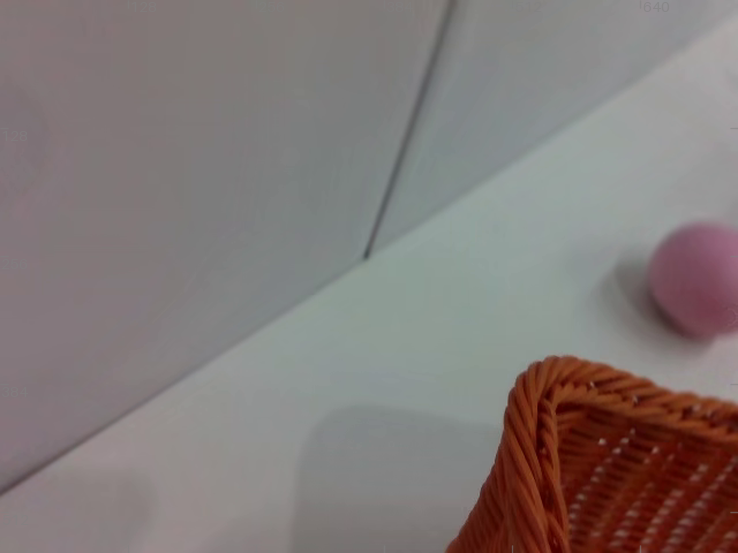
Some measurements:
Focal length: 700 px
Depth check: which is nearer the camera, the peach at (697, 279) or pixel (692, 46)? the peach at (697, 279)
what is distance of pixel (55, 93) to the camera approximately 17.3 cm
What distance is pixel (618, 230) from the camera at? approximately 47.6 cm
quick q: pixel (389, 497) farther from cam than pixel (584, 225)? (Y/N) N
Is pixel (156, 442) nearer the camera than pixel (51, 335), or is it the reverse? pixel (51, 335)
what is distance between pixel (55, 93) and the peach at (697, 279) approximately 35.8 cm
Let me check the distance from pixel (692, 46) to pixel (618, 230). approximately 29.5 cm
